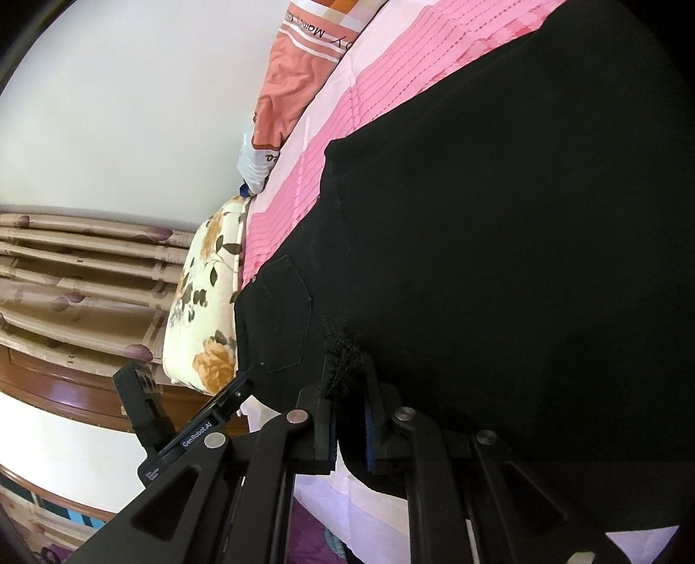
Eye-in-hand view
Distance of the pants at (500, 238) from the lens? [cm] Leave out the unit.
9
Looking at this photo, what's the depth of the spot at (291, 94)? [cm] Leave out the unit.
41
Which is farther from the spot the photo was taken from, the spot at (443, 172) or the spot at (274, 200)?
spot at (274, 200)
